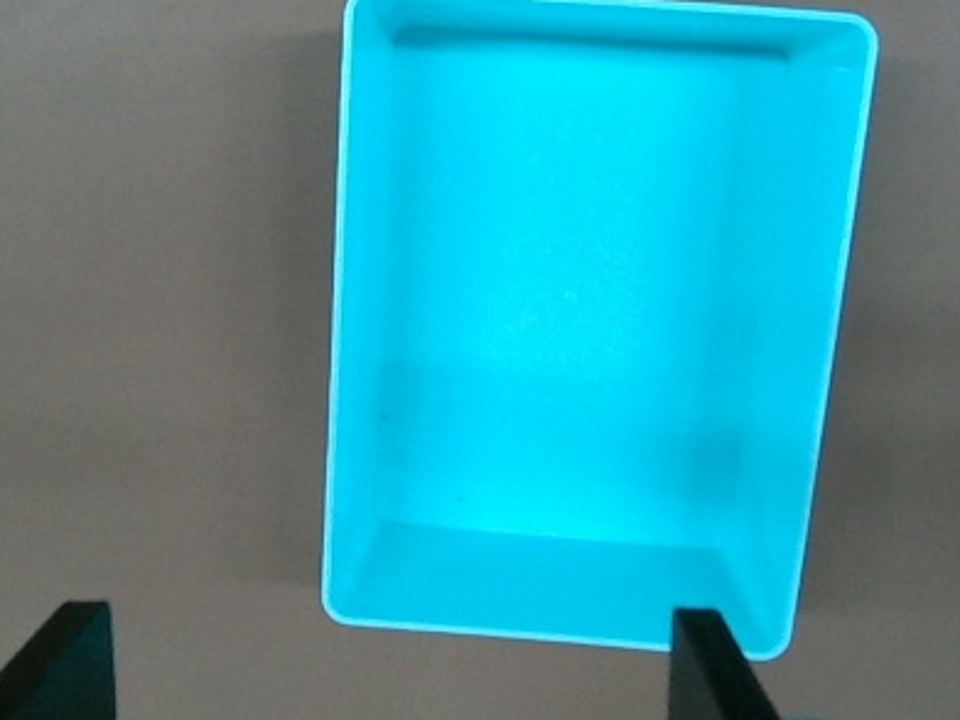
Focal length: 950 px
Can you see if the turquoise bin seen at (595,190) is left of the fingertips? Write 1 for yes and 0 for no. 0
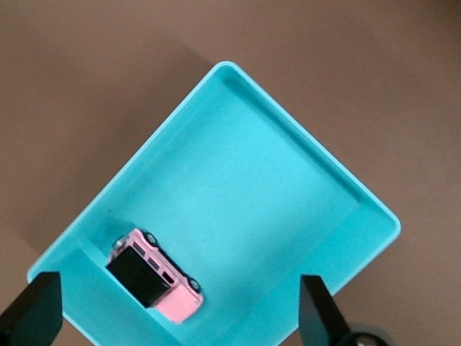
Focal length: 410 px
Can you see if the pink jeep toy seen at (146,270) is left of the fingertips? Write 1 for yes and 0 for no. 1
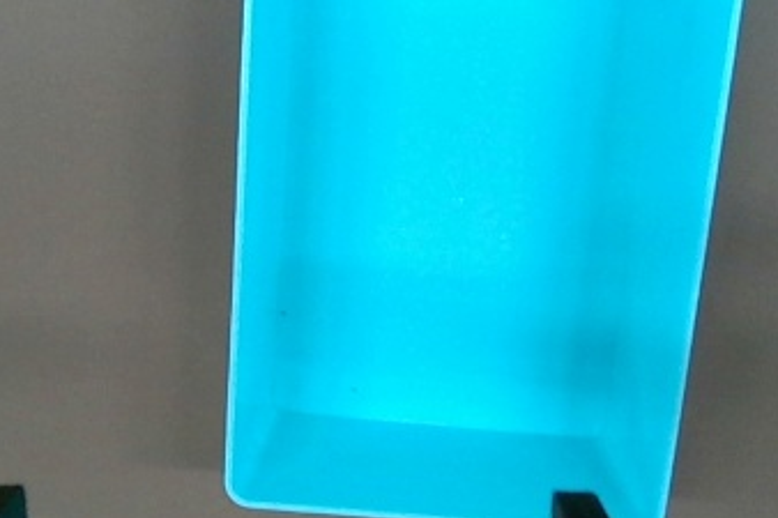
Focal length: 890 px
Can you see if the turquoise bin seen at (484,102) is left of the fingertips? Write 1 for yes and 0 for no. 0
